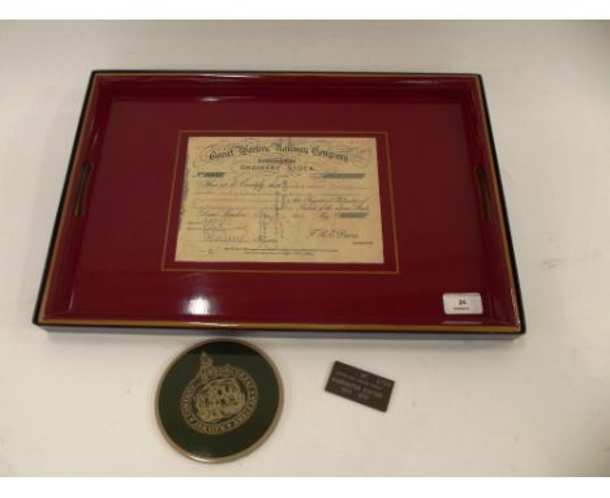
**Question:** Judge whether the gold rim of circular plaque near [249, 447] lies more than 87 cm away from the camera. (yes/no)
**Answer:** no

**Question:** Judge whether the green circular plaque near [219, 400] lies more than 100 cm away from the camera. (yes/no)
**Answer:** no

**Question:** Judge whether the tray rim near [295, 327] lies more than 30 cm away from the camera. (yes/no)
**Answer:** yes

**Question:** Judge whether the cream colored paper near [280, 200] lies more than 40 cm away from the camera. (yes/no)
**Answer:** yes

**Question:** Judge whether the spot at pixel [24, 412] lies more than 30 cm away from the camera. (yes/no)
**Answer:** yes

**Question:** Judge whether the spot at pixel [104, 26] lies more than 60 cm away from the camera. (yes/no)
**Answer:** yes

